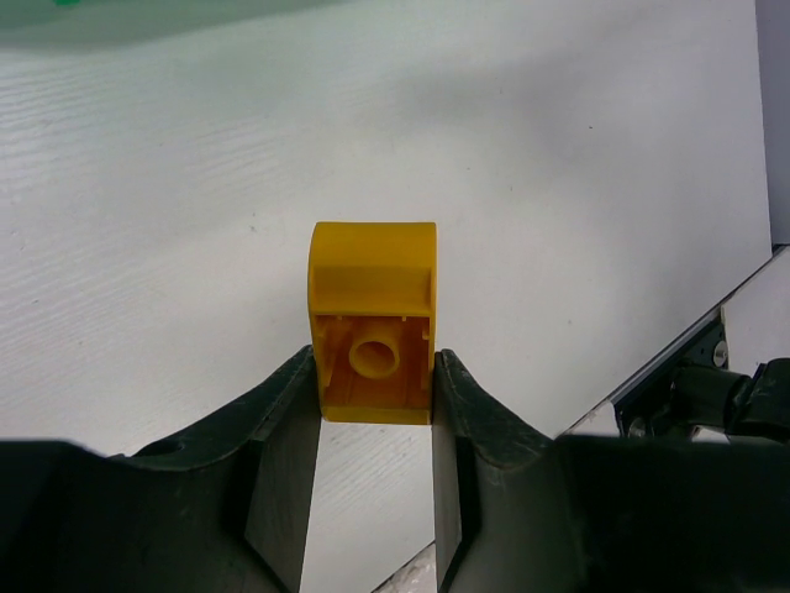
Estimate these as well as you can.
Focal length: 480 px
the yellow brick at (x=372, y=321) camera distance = 0.128 m
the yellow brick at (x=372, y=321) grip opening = 0.031 m
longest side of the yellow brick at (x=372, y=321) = 0.056 m
